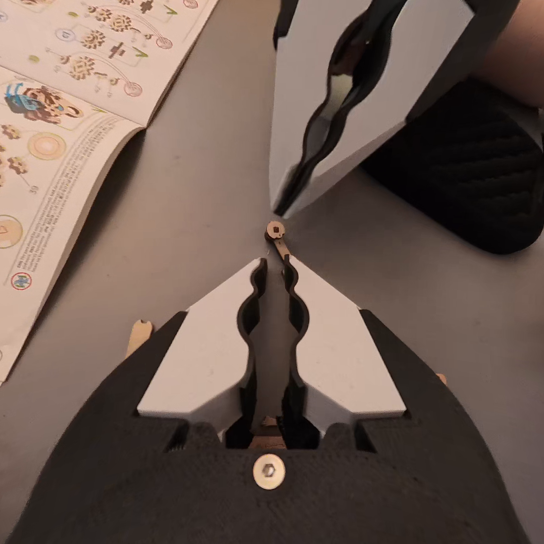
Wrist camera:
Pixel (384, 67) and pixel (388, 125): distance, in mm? Approx. 20 millimeters.
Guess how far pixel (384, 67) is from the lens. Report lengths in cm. Approx. 10.8 centimeters.
